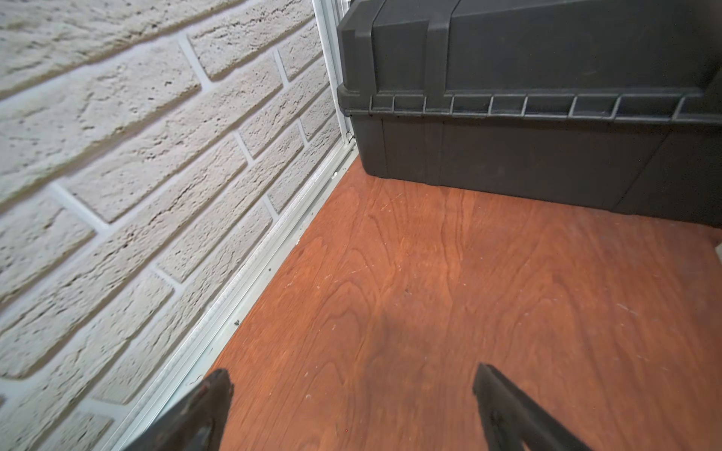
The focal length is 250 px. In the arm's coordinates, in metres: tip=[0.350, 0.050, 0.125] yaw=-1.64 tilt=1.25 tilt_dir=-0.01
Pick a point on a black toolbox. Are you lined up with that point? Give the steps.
Black toolbox: pixel (557, 100)
Going straight down, the gripper lands at: (385, 428)
Error right in the picture ≈ 0.159 m
Error up in the picture ≈ 0.173 m
Picture right, in the arm's axes = (cos(yaw), sin(yaw)) = (cos(-1.64), sin(-1.64)) = (-0.069, -0.998)
Picture up, in the arm's axes = (-sin(yaw), cos(yaw)) = (0.998, -0.069)
Move = error right · picture right + error up · picture up = 0.159 · (-0.069, -0.998) + 0.173 · (0.998, -0.069) = (0.162, -0.171) m
Goal = tip + move = (0.350, 0.050) + (0.162, -0.171) = (0.512, -0.121) m
Distance to move = √(0.162² + (-0.171)²) = 0.236 m
Lined up (within 0.02 m)? 0.236 ≥ 0.02, so no
